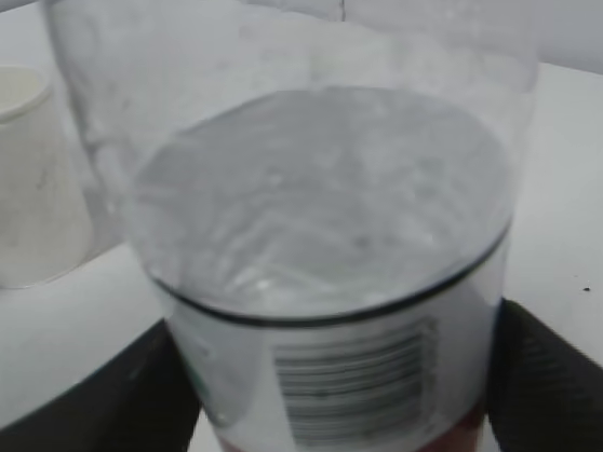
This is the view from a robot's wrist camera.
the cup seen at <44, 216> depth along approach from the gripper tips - 11.7 centimeters
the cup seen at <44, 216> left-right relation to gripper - Left
